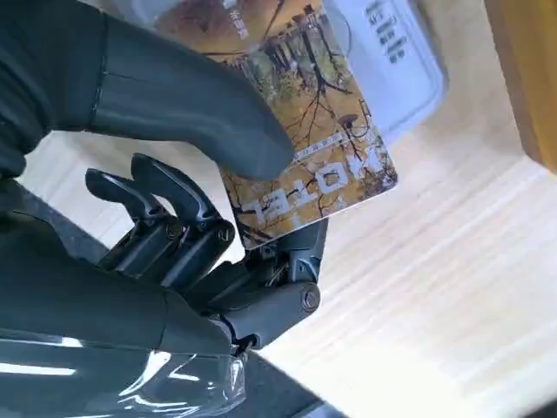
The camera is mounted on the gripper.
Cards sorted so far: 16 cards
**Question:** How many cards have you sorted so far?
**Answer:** 16 cards

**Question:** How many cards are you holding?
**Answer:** One card

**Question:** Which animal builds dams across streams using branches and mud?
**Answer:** The beaver

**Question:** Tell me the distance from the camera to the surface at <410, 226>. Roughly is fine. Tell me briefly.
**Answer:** 200 mm or so.

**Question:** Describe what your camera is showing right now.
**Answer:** A black robotic hand is holding a card with a picture of bare trees in autumn colours above a light wooden surface, with a pale plastic container behind it.

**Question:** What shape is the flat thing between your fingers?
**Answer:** Rectangular with rounded corners

